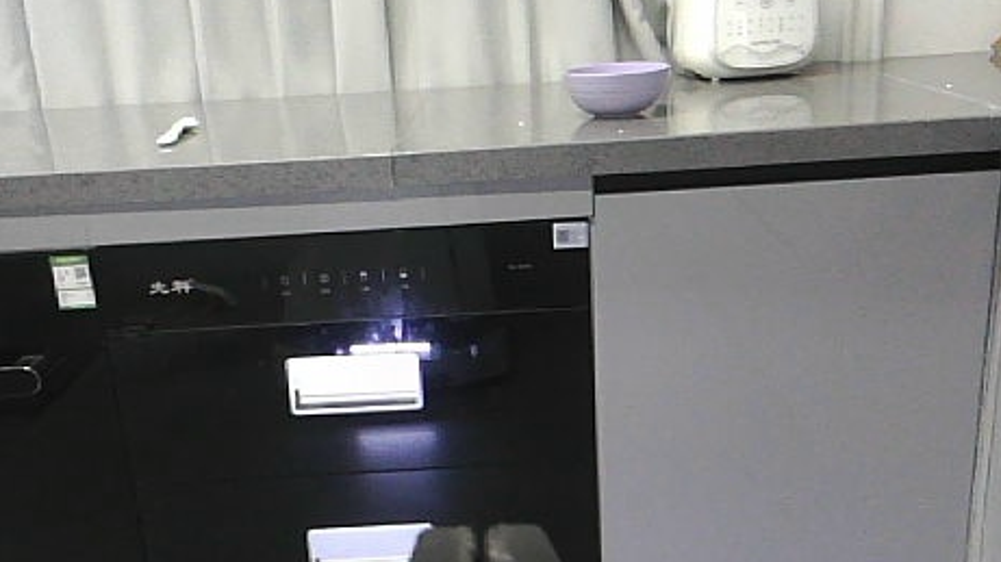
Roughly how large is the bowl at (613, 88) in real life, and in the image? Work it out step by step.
True span ~ 12.4 cm
Edges: (567, 88), (665, 88)
Span in the image = 665 - 567 = 98 px
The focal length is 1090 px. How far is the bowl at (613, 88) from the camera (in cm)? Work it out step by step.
Depth = focal length * true span / span in the image = 1090 * 12.4 / 98 = 137.9 cm
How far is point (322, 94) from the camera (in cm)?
183.4
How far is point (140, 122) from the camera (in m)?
1.605
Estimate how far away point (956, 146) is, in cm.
120.1
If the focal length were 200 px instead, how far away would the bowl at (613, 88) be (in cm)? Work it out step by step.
Depth = focal length * true span / span in the image = 200 * 12.4 / 98 = 25.3 cm
